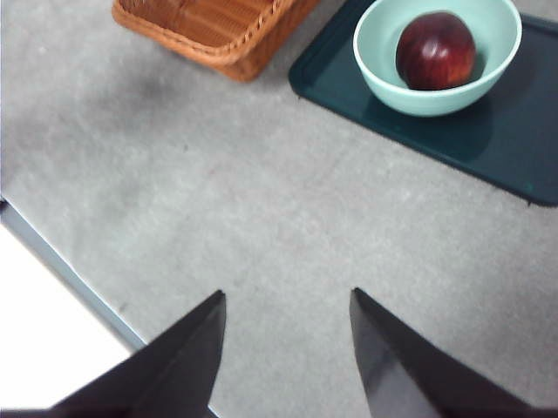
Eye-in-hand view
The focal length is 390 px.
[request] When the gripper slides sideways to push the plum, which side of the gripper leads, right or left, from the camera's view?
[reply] Right.
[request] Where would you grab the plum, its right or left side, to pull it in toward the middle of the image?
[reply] Left.
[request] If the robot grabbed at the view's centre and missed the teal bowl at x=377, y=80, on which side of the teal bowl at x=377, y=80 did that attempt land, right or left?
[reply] Left.
